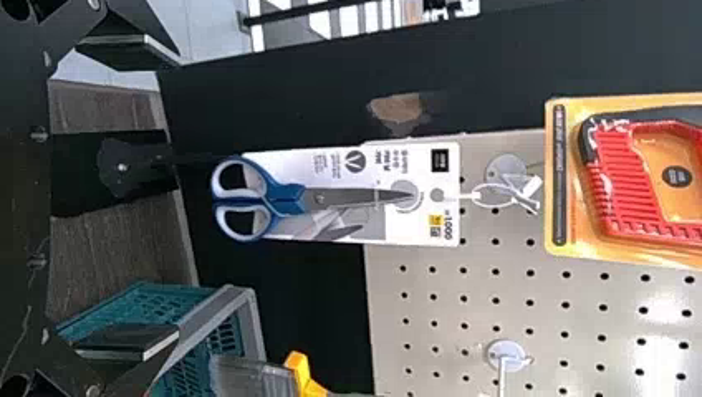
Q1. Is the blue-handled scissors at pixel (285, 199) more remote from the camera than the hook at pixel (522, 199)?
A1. Yes

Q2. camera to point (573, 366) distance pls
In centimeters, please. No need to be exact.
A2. That's 33 cm.

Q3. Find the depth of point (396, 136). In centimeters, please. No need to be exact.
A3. Depth: 37 cm.

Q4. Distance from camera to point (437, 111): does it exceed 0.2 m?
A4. Yes

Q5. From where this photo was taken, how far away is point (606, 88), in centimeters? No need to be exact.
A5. Somewhere near 31 cm.

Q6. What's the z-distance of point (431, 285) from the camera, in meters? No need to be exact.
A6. Roughly 0.35 m from the viewpoint.

